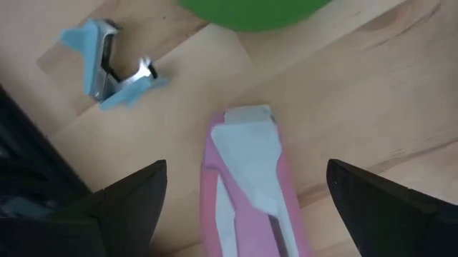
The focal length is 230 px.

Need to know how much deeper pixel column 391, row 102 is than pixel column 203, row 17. 2.5 cm
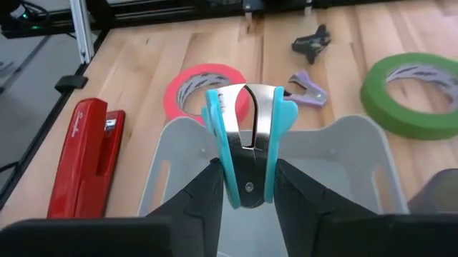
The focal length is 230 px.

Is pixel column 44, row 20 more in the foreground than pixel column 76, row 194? no
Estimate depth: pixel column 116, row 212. 27.1 cm
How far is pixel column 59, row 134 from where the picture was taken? 35.6 cm
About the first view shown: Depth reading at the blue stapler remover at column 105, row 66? 13.8 cm
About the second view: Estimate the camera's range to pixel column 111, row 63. 43.3 cm
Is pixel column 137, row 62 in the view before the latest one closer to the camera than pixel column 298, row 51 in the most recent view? yes
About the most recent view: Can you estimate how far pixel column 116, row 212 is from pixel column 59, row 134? 17.8 cm
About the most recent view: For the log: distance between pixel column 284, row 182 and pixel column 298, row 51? 32.6 cm
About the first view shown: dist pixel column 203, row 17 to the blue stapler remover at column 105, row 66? 6.8 cm
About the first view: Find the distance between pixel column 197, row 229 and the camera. 19.2 cm
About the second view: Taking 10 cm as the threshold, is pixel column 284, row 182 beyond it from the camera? no
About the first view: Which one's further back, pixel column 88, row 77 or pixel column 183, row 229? pixel column 183, row 229
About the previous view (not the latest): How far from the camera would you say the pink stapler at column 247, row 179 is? 12.9 cm
